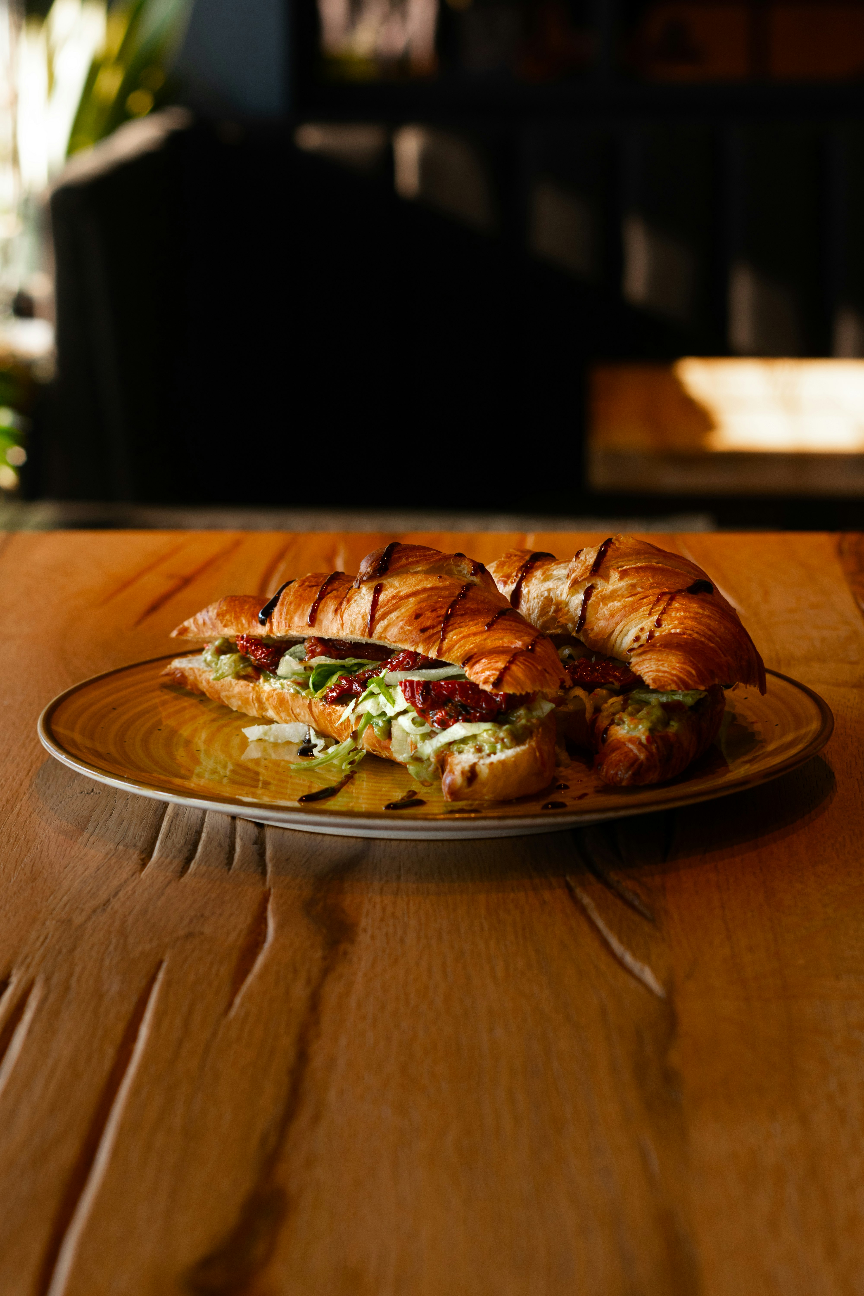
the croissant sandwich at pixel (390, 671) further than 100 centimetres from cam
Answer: no
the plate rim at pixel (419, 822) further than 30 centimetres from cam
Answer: yes
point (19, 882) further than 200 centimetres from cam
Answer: no
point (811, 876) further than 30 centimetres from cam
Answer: yes
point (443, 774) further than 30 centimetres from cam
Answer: yes
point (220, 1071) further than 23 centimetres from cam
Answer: yes
